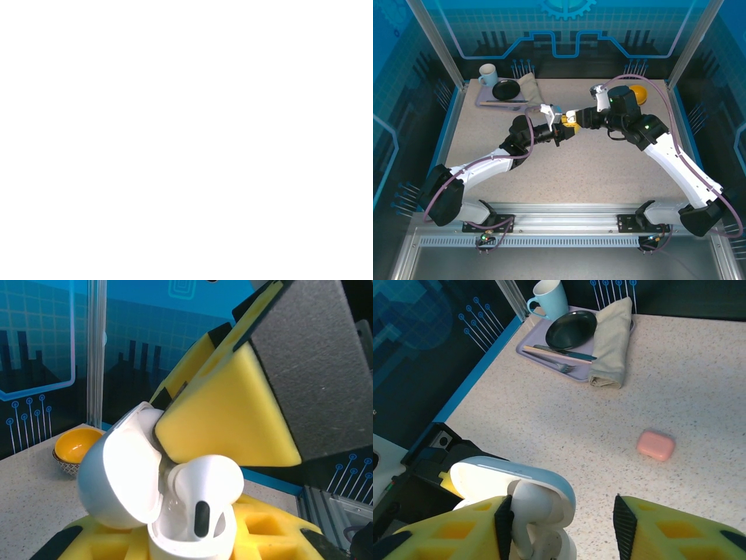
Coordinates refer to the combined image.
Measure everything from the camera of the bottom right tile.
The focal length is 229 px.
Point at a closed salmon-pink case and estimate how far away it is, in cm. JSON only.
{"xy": [656, 445], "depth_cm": 39.5}
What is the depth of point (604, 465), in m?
0.43
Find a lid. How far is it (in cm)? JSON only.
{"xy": [513, 475], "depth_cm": 8.9}
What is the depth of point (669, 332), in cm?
52.7
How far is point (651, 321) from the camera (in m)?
0.56
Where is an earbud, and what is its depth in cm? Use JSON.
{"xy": [530, 507], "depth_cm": 8.4}
